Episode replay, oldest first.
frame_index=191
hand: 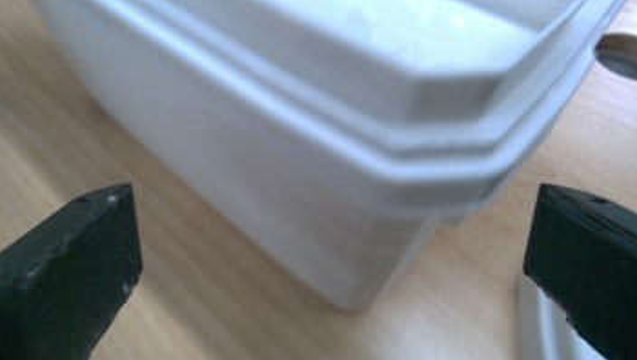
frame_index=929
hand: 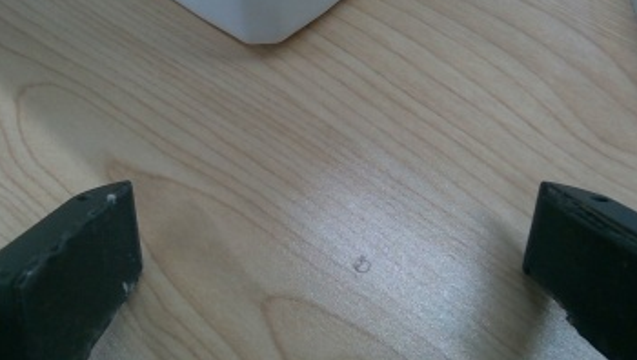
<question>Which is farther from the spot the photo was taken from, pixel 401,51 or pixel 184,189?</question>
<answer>pixel 401,51</answer>
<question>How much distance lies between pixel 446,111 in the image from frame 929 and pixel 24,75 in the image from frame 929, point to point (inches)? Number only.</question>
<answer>5.2</answer>
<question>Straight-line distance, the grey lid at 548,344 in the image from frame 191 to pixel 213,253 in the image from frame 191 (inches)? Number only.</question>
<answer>5.9</answer>
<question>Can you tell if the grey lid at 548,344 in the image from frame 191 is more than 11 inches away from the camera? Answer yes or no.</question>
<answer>No.</answer>
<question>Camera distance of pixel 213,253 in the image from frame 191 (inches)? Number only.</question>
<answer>7.6</answer>
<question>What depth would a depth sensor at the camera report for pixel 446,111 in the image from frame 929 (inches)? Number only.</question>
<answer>4.7</answer>
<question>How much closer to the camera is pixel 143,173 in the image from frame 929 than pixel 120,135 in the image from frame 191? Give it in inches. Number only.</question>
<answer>4.9</answer>
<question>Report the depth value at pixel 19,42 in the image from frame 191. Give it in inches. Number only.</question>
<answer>11.0</answer>
